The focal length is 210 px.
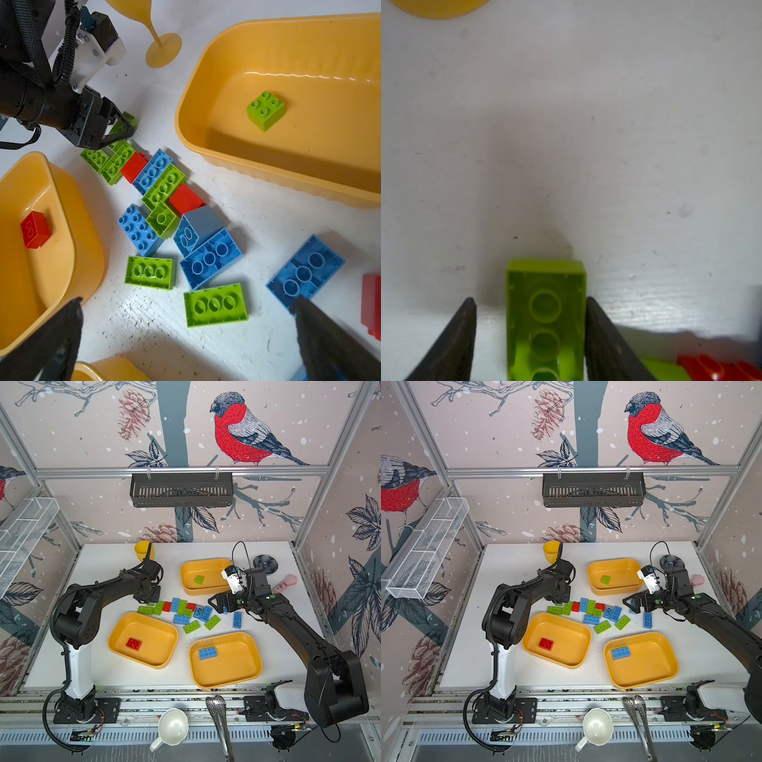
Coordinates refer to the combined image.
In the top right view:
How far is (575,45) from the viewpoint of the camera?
0.286 ft

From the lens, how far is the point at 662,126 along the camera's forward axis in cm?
9.5

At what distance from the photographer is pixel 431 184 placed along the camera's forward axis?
0.284 ft

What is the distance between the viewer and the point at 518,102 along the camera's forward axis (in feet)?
0.286

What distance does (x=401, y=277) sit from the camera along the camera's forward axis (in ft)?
0.295

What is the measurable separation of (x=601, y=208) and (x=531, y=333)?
0.054m

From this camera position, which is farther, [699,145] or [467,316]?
[699,145]

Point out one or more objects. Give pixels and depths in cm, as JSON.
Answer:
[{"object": "lime-green brick", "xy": [545, 313], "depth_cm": 8.2}]

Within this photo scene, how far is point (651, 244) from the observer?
0.102 m

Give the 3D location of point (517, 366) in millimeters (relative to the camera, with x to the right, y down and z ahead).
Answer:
(-22, 65, 83)

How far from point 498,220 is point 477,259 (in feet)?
0.067

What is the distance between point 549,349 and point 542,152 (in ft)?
0.237

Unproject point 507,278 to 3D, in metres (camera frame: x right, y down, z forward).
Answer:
(-0.025, 0.032, 0.081)

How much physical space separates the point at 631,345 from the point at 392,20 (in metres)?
0.171

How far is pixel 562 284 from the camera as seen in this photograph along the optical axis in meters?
0.083

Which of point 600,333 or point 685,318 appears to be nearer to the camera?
point 600,333

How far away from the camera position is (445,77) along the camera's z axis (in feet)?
0.269
